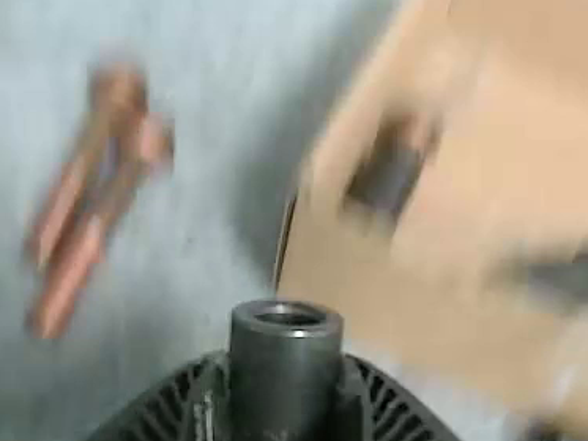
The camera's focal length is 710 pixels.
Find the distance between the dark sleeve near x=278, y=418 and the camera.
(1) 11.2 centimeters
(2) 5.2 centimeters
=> 1
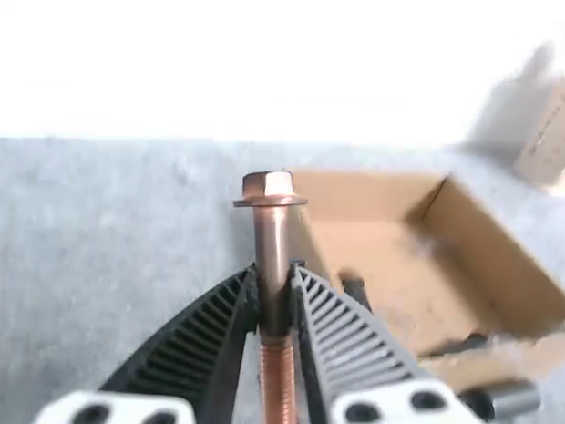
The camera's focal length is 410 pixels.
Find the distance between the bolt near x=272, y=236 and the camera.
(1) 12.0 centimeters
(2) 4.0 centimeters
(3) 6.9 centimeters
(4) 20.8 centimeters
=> 1
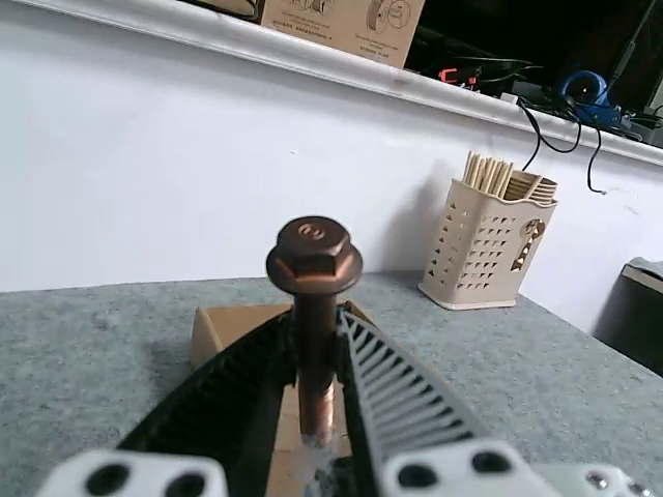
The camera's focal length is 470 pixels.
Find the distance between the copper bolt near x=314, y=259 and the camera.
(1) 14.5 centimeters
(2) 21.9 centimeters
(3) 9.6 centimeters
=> 3
